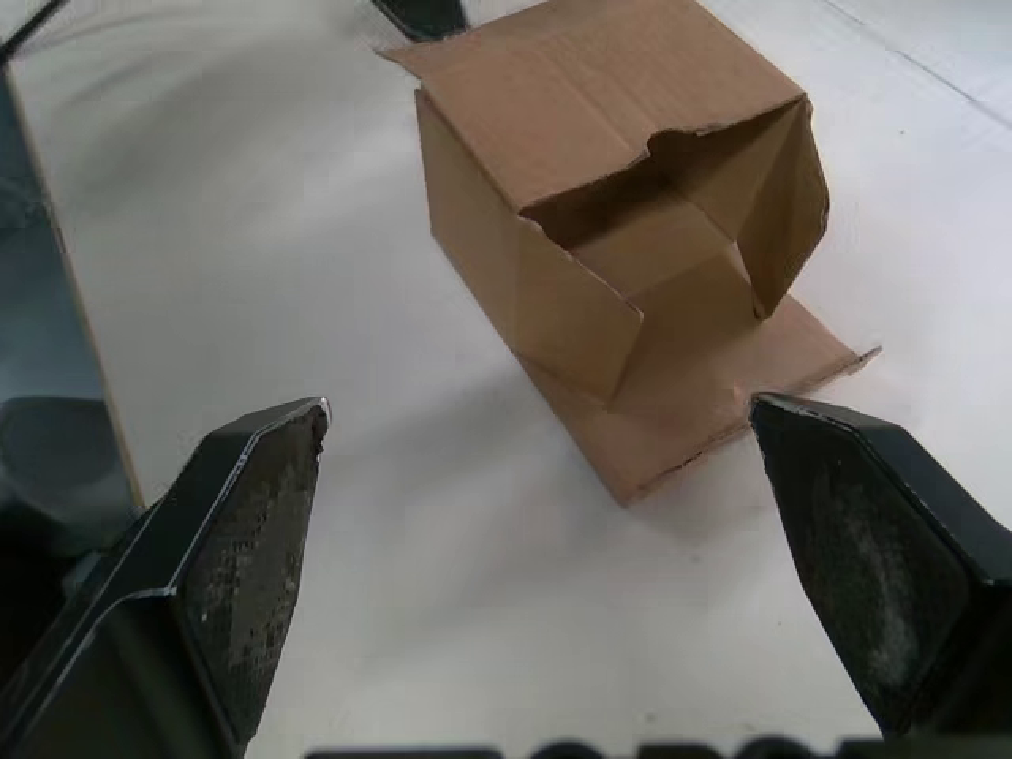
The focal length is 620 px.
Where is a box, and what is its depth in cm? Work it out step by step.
Position in the image: (574, 101)
Opposite edges: (477, 297), (806, 98)
Size in pixels = sqrt((806 - 477)**2 + (297 - 98)**2) = 385 px
True size ~ 12.1 cm
Distance = focal length * true size / size in pixels = 620 * 12.1 / 385 = 19.5 cm
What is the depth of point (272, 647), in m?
0.077
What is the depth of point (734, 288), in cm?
22.6
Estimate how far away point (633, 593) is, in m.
0.171
